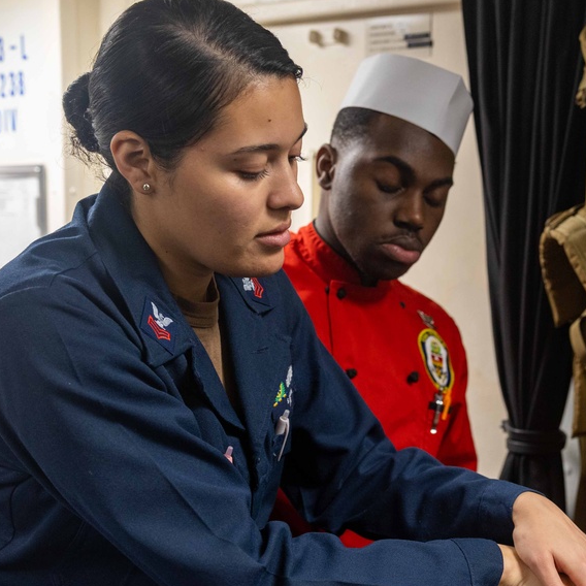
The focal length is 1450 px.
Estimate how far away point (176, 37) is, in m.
1.481
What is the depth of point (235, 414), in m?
1.623
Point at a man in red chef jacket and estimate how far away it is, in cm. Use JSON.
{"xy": [365, 281], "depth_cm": 216.6}
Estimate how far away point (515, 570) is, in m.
1.634
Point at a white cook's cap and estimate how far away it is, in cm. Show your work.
Position in the image: (413, 95)
Edge pixels: (355, 73), (467, 116)
Size in the image = √((467 − 355)² + (116 − 73)²) = 120 px
True size ≈ 17.9 cm
Distance from the camera = focal length × true size ÷ size in the image = 1450 × 17.9 ÷ 120 = 216.3 cm
